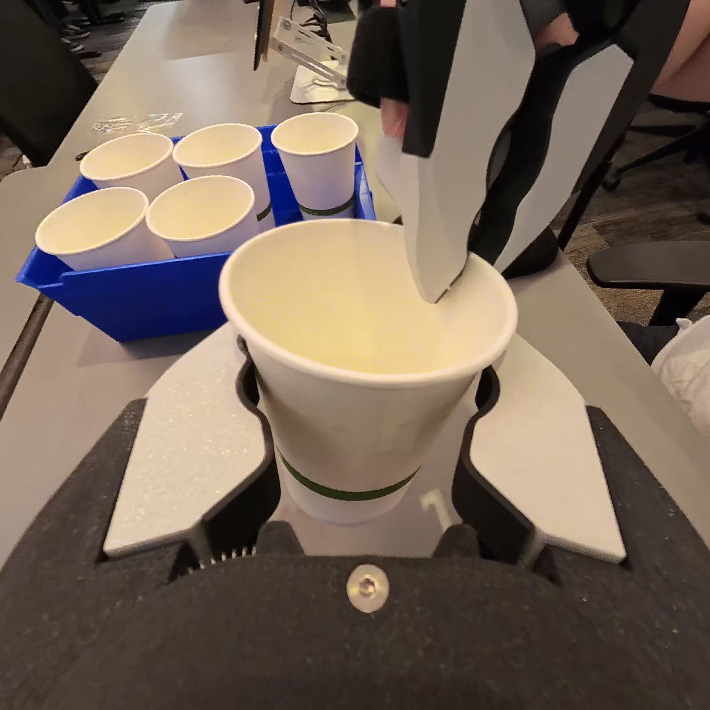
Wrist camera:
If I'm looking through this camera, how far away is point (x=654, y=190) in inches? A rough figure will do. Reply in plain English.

It's roughly 59 in from the lens.

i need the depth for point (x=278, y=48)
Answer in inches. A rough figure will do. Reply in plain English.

Around 27 in.

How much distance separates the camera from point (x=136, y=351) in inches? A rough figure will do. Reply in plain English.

The camera is 14 in from point (x=136, y=351).

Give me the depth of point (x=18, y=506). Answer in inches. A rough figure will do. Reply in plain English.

I'd say 12 in.

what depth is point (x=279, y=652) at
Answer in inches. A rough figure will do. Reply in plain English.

Looks like 2 in.

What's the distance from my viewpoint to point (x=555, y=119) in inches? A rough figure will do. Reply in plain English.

Looks like 4 in.

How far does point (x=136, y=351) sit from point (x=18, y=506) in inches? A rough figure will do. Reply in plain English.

The distance is about 6 in.

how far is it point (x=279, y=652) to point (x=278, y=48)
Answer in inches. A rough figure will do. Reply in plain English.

I get 36 in.

